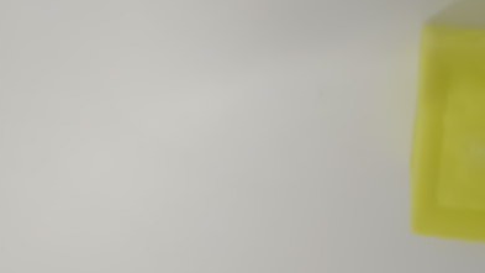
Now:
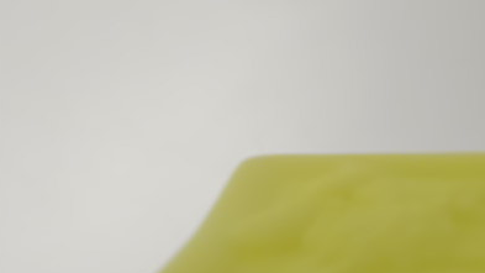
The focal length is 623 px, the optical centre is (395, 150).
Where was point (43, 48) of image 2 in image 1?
[2, 1]
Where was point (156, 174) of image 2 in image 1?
[144, 187]
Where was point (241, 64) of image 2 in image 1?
[276, 47]
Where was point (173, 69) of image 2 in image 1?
[181, 46]
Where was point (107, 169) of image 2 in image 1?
[79, 175]
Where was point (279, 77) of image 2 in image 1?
[327, 69]
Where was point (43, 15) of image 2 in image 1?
out of view
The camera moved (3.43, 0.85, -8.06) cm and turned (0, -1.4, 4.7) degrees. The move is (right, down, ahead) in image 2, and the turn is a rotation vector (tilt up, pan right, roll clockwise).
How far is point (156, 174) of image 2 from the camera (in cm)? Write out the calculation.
In image 1: (144, 187)
Lens distortion: small
Corrected for the turn = (144, 187) rotated by (0, 1.4, -4.7) degrees = (165, 206)
Disparity in y = 206 - 174 = 32 px
Pixels from centre = 206 - 150 = 56 px
Depth = (focal length * move down - pixels from centre * move ahead) / disparity = (623 * 0.85 - 56 * (-8.06)) / 32 = (529.55 - (-451.36)) / 32 = 980.91 / 32 = 30.7 cm
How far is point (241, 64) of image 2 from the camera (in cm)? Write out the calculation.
In image 1: (276, 47)
Lens distortion: small
Corrected for the turn = (276, 47) rotated by (0, 1.4, -4.7) degrees = (284, 57)
Disparity in x = 284 - 241 = 43 px
Pixels from centre = 284 - 395 = -111 px
Depth = (focal length * move right - pixels from centre * move ahead) / disparity = (623 * 3.43 - (-111) * (-8.06)) / 43 = (2136.89 - 894.66) / 43 = 1242.23 / 43 = 28.9 cm
